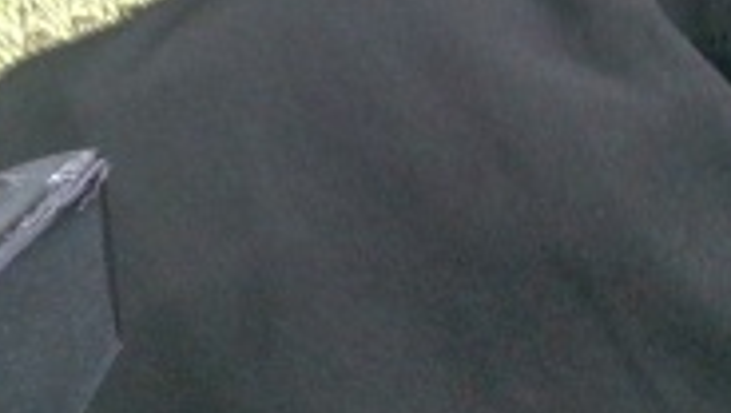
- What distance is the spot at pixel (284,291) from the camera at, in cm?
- Around 17.2 cm
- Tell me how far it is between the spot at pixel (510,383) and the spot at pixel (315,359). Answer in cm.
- Around 3.7 cm
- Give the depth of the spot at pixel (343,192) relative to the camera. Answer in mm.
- Around 175 mm
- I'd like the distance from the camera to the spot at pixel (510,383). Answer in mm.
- Around 165 mm
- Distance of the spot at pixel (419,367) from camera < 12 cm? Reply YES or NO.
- NO
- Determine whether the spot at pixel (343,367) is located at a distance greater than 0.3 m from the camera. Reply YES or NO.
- NO
